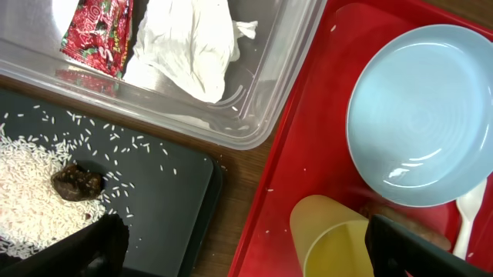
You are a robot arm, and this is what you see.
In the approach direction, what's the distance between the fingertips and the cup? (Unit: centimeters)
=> approx. 7.3 centimeters
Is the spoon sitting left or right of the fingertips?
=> right
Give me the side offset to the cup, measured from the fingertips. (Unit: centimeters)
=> right: 6.3 centimeters
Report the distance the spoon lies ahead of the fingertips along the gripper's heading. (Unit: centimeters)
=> approx. 15.3 centimeters
